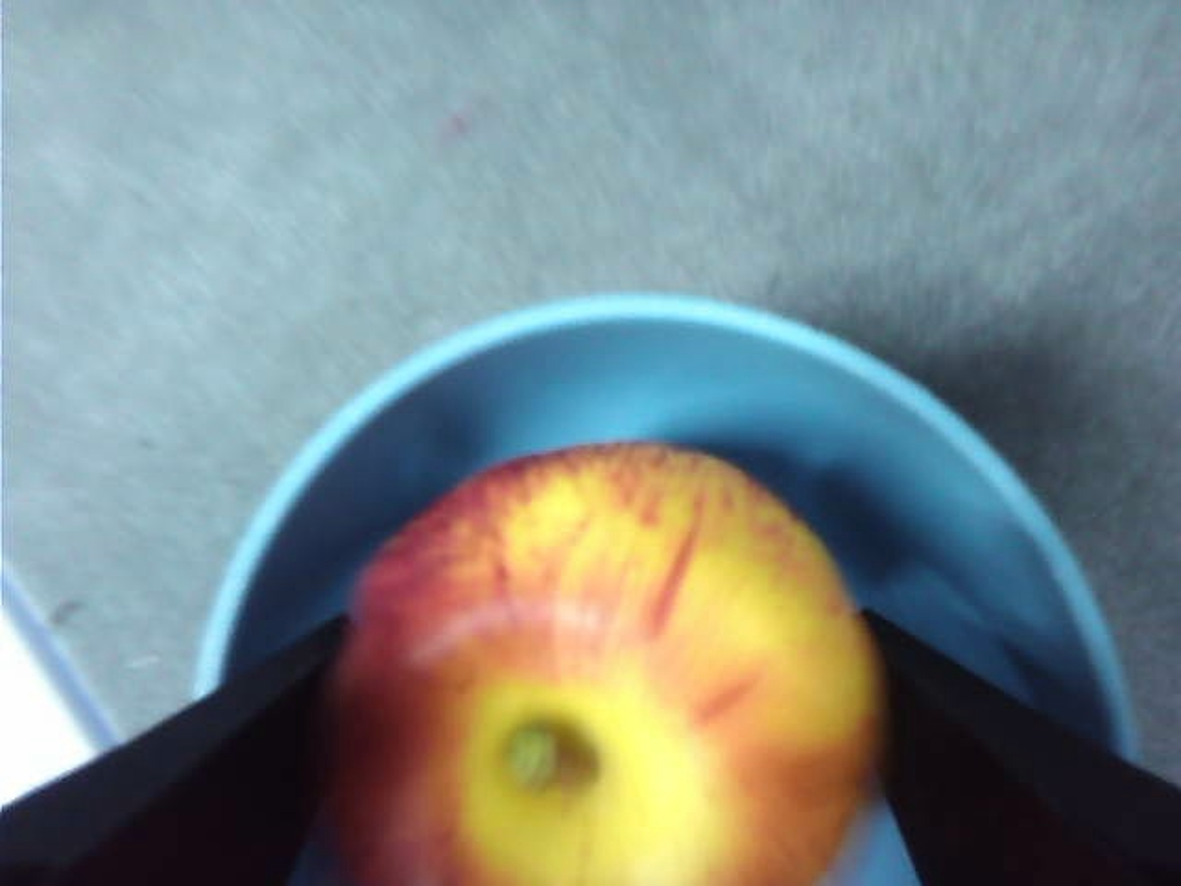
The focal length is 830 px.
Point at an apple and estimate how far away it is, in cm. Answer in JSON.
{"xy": [604, 678], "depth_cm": 8.5}
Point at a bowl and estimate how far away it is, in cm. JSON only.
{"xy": [932, 526], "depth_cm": 11.6}
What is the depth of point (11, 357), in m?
0.199
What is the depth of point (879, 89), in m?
0.162
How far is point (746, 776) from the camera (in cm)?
8.3
